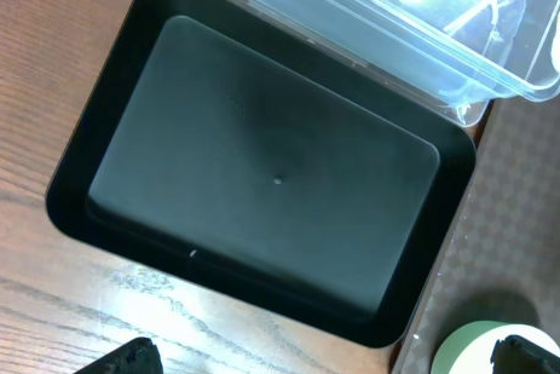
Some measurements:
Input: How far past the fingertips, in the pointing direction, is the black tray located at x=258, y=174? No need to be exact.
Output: Approx. 0.23 meters.
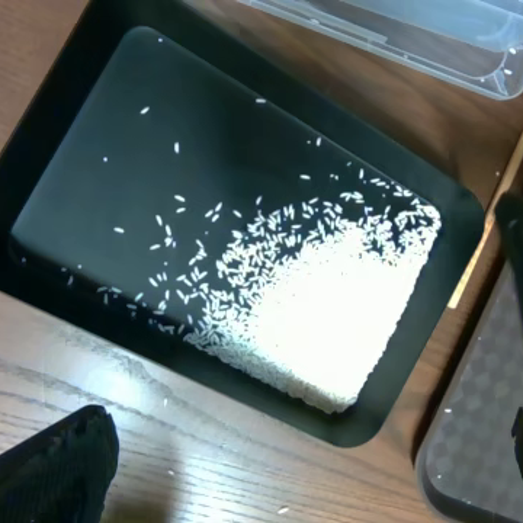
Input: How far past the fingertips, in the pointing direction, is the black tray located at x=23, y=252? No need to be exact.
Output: Approx. 0.19 meters.
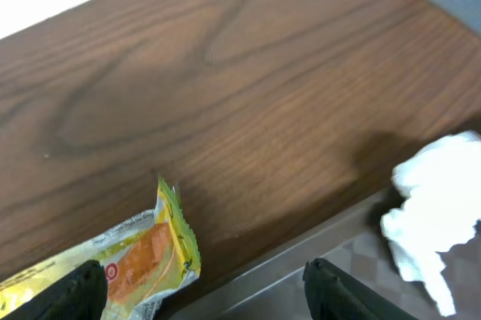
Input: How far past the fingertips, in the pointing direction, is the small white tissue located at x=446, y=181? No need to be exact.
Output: Approx. 0.05 meters.
